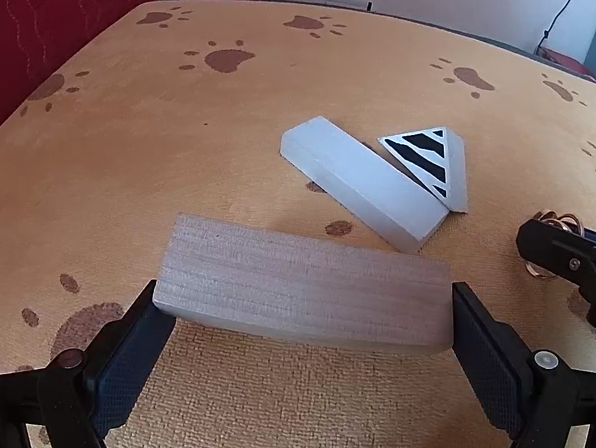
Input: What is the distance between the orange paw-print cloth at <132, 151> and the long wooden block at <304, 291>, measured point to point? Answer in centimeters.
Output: I get 14.3 cm.
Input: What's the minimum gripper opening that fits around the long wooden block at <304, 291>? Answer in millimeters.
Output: Close to 30 mm.
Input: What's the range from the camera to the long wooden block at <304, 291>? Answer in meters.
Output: It's about 0.097 m away.
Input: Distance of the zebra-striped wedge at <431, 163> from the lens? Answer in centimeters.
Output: Maybe 16.8 cm.
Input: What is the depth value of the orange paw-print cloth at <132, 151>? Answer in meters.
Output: Close to 0.187 m.
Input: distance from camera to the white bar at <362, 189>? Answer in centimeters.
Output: It's roughly 16.5 cm from the lens.
